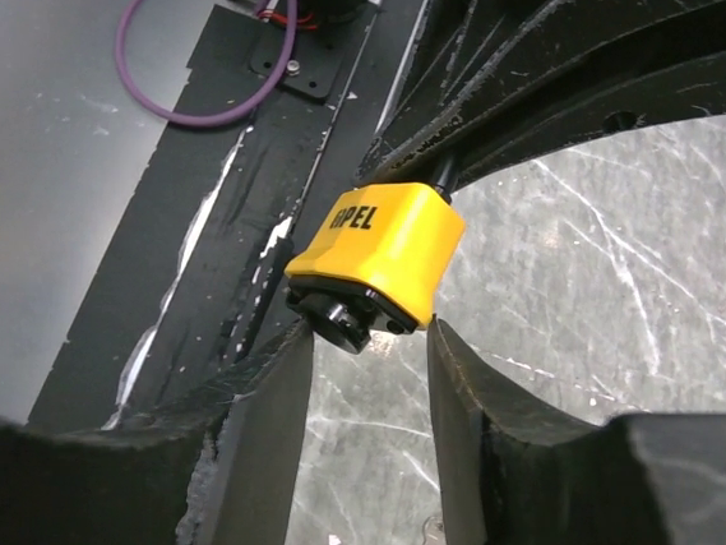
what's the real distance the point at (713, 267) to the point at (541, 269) 19.1 cm
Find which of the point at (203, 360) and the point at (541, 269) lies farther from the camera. the point at (541, 269)
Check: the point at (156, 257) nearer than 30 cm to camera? no
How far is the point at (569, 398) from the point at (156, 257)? 35.5 cm
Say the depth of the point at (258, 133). 41.3 cm
